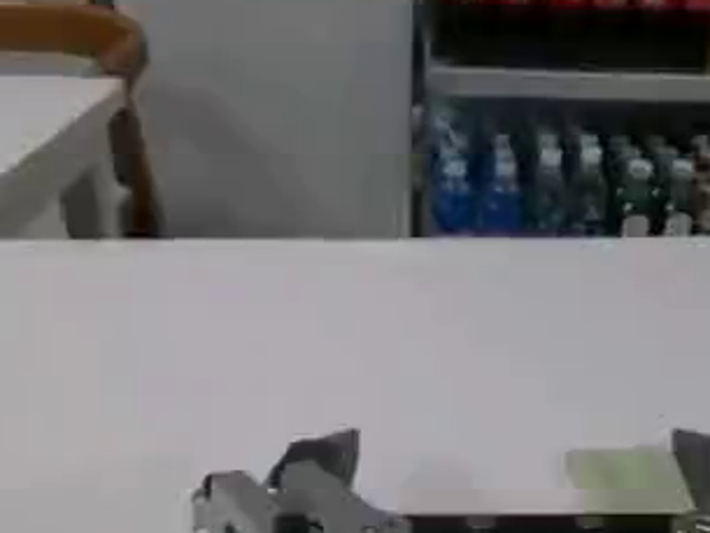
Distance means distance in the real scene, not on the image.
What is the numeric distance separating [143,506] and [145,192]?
1.115 metres

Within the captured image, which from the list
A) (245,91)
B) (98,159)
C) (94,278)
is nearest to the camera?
(94,278)

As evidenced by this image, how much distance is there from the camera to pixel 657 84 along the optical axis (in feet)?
3.566

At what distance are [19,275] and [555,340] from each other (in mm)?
282

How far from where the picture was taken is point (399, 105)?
1730 millimetres

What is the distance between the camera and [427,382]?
0.334m

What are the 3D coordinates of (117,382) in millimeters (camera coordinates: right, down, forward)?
(-98, 49, 345)

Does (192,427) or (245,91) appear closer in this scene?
(192,427)

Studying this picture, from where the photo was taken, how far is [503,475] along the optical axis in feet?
0.921

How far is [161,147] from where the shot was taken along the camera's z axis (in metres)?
1.842

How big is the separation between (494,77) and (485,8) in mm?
107

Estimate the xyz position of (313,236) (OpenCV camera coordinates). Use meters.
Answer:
(-0.093, -0.074, 1.916)

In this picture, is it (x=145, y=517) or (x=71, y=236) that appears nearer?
(x=145, y=517)

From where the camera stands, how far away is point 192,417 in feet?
1.053

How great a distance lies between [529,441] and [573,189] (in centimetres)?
97.1

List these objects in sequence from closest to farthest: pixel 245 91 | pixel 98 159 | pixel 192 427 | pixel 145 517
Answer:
1. pixel 145 517
2. pixel 192 427
3. pixel 98 159
4. pixel 245 91

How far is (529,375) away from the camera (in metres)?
0.335

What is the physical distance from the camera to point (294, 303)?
0.400 m

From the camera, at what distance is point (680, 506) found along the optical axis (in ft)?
0.851

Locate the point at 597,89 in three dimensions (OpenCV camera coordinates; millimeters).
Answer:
(361, -263, 1100)

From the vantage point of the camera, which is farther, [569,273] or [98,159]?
[98,159]

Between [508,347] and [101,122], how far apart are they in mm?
544

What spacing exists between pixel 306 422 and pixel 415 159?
812 millimetres
